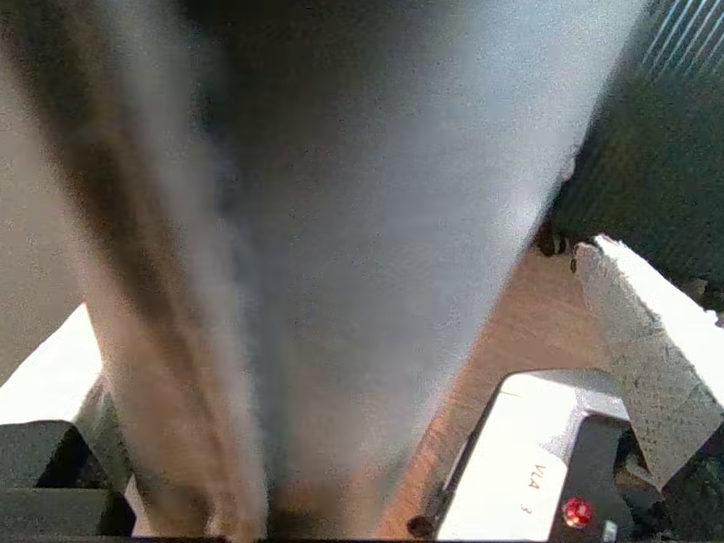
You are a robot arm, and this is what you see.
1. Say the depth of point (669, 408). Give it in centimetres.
9.0 cm
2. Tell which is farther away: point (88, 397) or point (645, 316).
point (645, 316)
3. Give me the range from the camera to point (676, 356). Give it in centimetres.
8.8 cm
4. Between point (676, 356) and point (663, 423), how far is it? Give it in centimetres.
1.3 cm
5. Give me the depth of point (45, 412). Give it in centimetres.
7.3 cm
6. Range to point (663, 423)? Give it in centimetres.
9.1 cm
